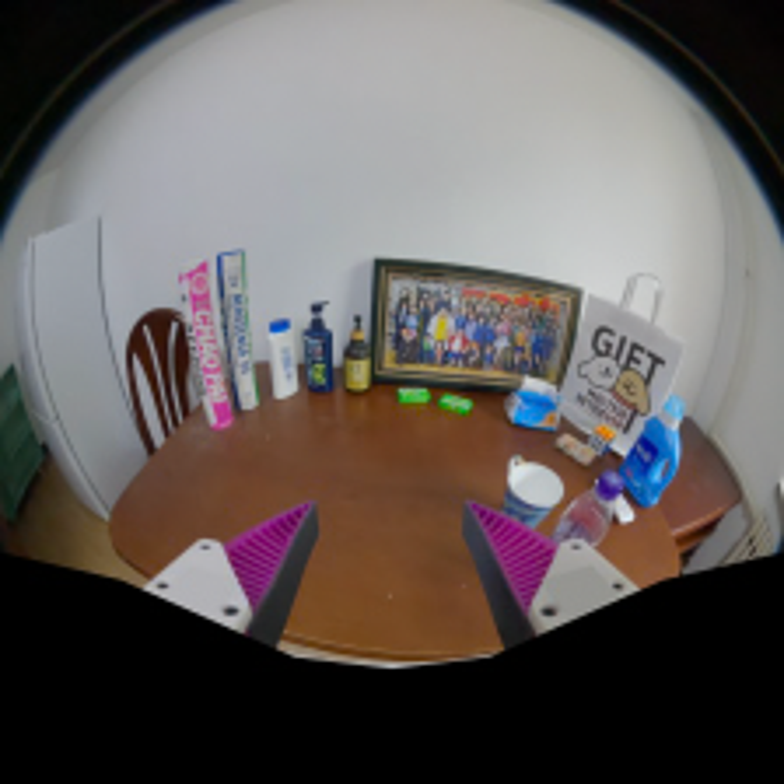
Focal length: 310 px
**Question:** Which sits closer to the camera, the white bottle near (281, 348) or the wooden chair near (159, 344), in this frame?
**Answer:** The white bottle, by the look of it.

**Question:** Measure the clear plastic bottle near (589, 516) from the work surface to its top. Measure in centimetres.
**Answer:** Its top is 22.9 centimeters up.

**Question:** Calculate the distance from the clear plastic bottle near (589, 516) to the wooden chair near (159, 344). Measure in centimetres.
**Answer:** Straight line: 121.1 centimeters.

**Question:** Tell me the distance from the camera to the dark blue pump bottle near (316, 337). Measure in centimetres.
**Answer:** That's 73.0 centimeters.

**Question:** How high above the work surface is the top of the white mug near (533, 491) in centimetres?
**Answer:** Its top is 10.9 centimeters up.

